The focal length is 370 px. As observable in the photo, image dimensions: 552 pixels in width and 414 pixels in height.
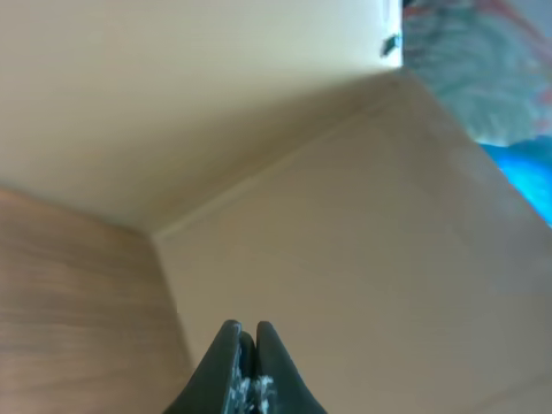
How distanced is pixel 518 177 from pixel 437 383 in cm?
201.9

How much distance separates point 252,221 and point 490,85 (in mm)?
2271

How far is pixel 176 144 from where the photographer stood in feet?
2.469

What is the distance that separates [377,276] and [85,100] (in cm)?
65.2

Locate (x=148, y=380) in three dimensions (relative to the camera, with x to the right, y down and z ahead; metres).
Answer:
(-0.247, 0.336, 0.705)

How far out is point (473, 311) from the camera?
736 millimetres

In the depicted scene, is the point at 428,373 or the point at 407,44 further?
the point at 407,44

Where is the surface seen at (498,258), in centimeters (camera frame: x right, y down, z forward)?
(43.1, 9.9, 74.8)

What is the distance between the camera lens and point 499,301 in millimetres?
727

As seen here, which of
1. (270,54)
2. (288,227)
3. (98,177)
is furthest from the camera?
(288,227)

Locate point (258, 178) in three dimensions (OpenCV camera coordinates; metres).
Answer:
(-0.048, -0.073, 0.965)

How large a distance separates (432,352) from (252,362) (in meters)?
0.765

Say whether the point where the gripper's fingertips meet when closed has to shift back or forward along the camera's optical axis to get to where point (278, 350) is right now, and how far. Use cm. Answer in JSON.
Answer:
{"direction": "back", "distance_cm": 1.9}

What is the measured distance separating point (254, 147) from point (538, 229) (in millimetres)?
602

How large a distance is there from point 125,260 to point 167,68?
1.526ft

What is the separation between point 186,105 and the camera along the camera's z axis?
67.5 cm

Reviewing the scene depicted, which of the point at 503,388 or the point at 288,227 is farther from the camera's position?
the point at 288,227

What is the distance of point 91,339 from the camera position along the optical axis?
0.626 meters

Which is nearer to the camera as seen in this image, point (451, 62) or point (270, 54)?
point (270, 54)

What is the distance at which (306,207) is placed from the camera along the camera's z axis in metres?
0.904

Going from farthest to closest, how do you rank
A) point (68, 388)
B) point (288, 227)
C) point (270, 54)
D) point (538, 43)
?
point (538, 43)
point (288, 227)
point (270, 54)
point (68, 388)

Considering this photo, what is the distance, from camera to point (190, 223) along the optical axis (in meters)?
0.994

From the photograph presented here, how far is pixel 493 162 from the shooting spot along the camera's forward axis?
2.630 feet

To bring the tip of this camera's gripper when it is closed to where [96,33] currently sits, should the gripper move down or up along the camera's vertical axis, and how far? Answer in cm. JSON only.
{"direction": "up", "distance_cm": 27.0}

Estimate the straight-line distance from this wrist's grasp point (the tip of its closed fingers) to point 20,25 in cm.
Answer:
52.7

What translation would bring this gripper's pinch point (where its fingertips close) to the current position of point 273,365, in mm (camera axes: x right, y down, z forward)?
(7, -5, -26)

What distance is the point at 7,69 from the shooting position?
470 millimetres
